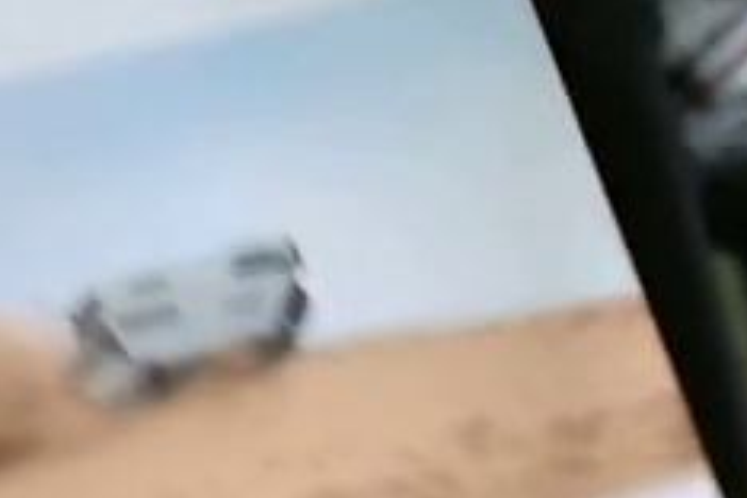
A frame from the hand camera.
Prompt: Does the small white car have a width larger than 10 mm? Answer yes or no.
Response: Yes

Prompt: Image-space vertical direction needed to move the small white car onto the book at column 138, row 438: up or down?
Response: Down

